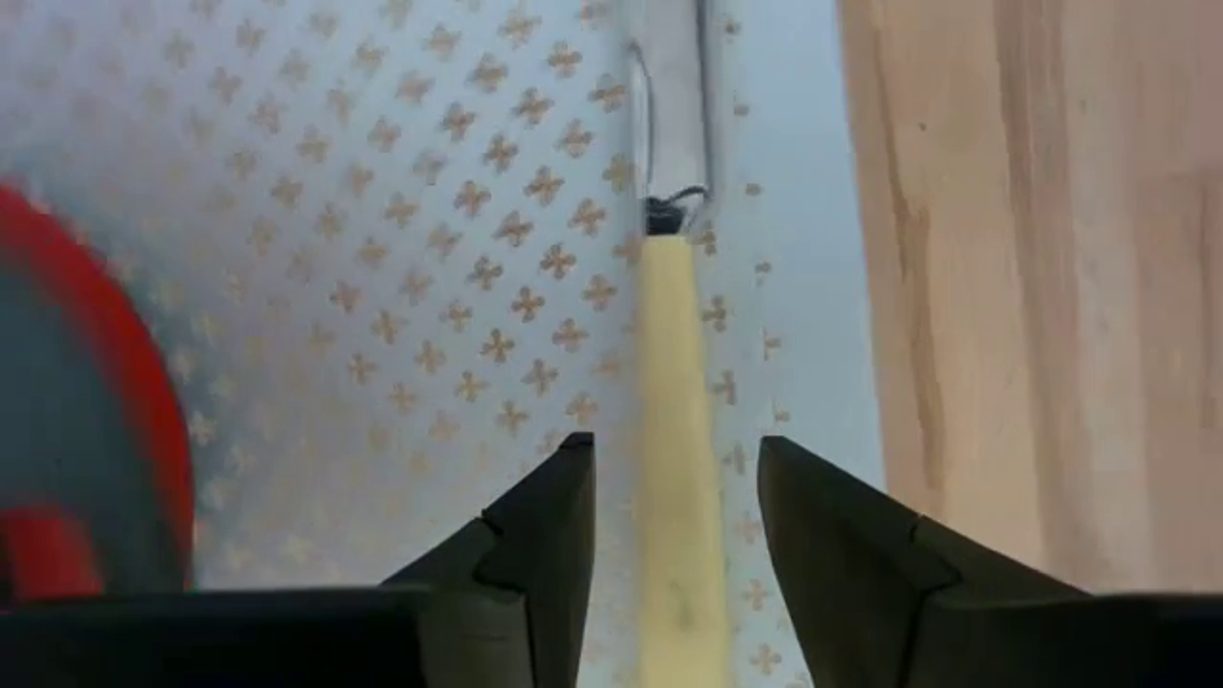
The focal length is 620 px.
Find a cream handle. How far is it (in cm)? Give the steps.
Position in the image: (681, 614)
Endpoints: (640, 463), (714, 461)
Size in the image = √((714 − 640)² + (463 − 461)²) = 74 px
Physical size ≈ 1.5 cm
Distance from the camera = focal length × physical size ÷ size in the image = 620 × 1.5 ÷ 74 = 12.6 cm
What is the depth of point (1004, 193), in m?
0.249
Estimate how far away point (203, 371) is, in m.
0.135
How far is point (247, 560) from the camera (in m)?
0.141
